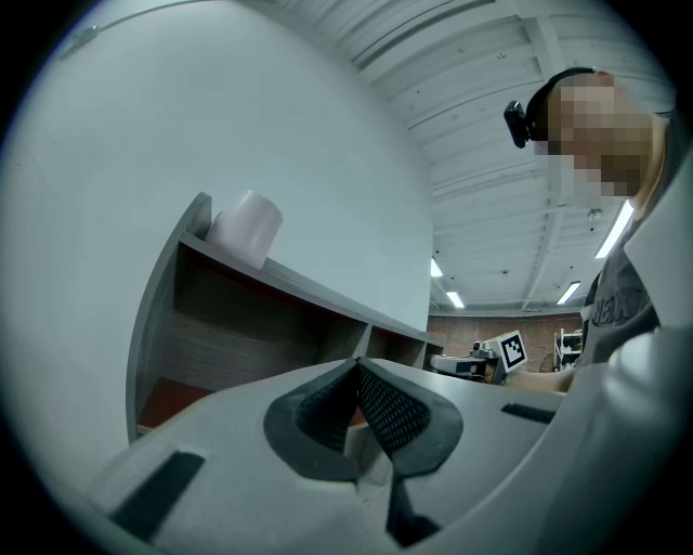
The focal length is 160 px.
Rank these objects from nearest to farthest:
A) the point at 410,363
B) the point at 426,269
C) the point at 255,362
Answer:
the point at 255,362
the point at 410,363
the point at 426,269

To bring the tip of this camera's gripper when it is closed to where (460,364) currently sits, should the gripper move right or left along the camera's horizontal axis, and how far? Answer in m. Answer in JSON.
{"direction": "right", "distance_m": 0.180}

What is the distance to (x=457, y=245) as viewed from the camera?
2424 mm

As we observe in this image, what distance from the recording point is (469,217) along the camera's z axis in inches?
71.92

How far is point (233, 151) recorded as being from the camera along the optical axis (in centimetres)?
26.3

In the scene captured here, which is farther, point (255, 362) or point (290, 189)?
point (290, 189)

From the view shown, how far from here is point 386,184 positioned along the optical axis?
68.0 cm

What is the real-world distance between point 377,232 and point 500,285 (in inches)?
172.18

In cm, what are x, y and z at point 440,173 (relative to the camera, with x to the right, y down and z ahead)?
(97.5, -110.6, 144.7)

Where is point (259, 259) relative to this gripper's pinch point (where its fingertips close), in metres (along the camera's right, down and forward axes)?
(-0.132, -0.078, 0.098)

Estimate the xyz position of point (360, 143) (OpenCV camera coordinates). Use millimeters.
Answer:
(46, -562, 574)

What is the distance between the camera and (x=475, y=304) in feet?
14.921

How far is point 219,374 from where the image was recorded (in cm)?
22.7

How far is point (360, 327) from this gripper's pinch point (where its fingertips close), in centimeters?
20.9

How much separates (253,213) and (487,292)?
517.1 centimetres

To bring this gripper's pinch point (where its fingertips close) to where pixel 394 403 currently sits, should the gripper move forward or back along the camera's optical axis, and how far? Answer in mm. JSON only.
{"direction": "back", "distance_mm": 43}

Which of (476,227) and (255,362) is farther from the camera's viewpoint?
(476,227)

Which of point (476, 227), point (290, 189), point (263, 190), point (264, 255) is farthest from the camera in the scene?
point (476, 227)

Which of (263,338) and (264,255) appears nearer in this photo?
(264,255)

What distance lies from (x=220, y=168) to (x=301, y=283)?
0.305 m

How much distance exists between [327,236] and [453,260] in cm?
319.5

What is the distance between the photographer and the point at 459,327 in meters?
4.883

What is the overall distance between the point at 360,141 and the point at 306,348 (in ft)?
2.598

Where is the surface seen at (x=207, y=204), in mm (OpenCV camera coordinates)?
(-171, -88, 151)

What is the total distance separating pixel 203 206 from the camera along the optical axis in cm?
14.2

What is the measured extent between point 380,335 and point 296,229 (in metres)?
0.429

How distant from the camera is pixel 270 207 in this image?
0.687 feet
